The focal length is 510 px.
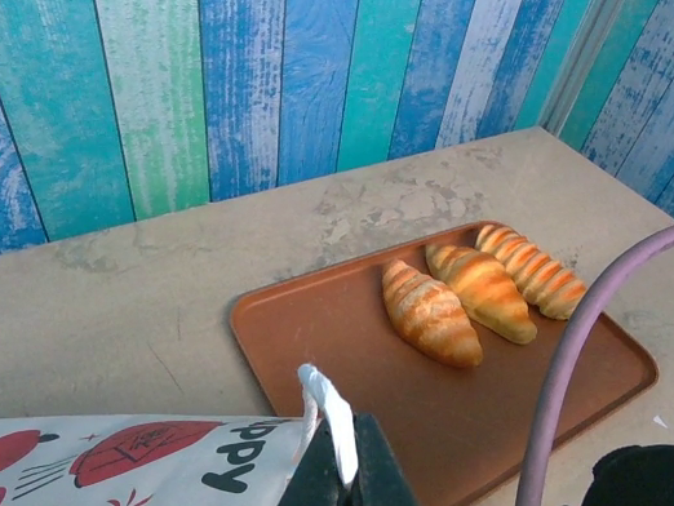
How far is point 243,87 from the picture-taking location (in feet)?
1.90

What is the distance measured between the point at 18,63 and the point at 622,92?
0.84 meters

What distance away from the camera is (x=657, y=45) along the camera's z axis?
0.76m

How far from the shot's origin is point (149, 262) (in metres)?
0.54

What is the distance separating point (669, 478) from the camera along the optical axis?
130 mm

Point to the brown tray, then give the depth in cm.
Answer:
(318, 345), 48.4 cm

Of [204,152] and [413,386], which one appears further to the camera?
[204,152]

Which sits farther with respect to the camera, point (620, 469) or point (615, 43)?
point (615, 43)

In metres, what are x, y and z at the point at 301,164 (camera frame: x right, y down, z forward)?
(-0.048, -0.120, 0.694)

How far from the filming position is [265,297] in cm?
51.7

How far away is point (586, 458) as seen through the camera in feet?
1.43

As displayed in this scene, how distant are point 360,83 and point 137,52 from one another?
28.2 centimetres

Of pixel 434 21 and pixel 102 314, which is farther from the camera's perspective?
pixel 434 21

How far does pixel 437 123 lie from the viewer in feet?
2.59

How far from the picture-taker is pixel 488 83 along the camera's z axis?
0.80 meters

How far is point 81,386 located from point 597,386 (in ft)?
1.58

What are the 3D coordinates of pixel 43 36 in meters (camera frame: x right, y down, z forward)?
(-0.256, -0.189, 0.444)

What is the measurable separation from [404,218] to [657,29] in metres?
0.50
